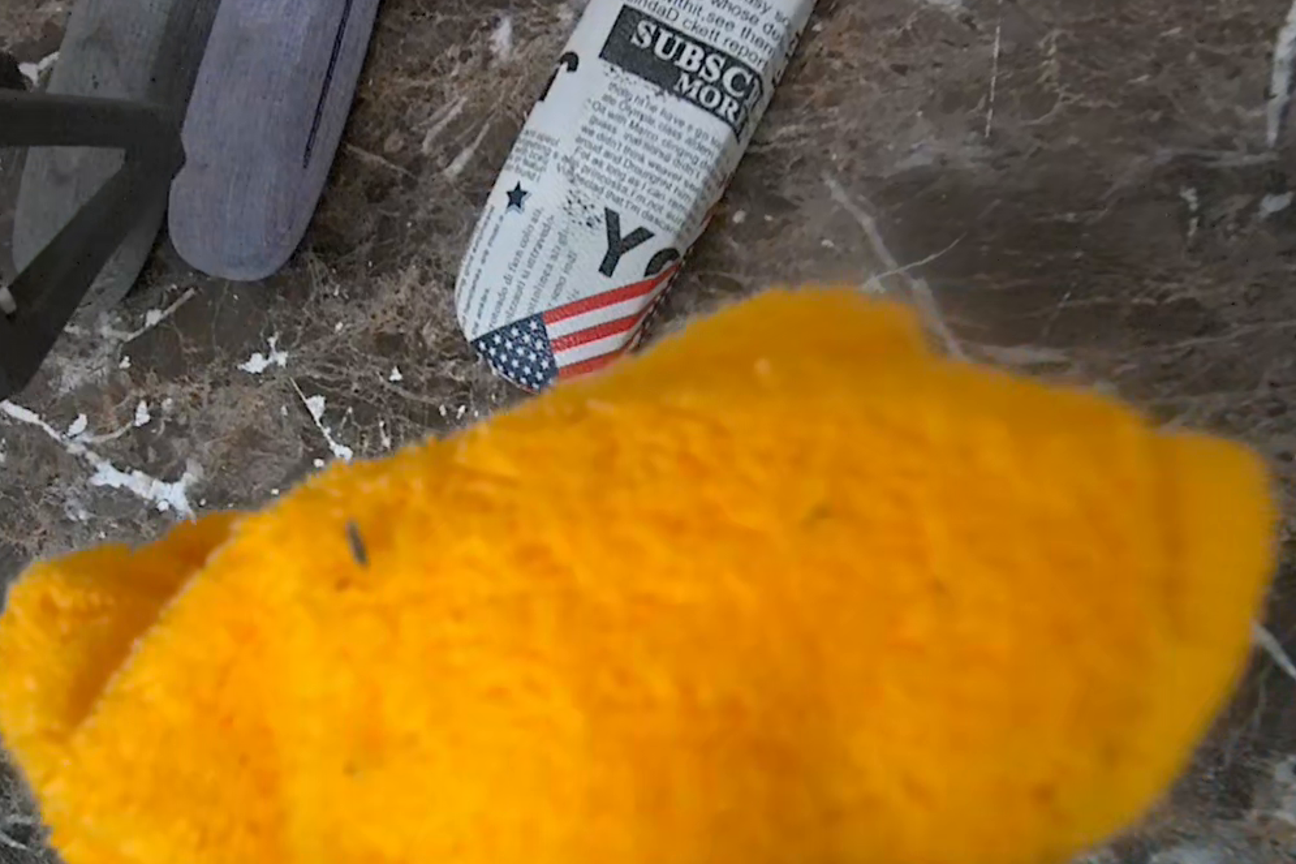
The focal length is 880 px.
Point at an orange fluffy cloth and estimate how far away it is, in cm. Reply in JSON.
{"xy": [564, 766], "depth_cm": 6.2}
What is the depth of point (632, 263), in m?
0.256
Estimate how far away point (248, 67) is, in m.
0.316
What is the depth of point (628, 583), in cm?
6.4
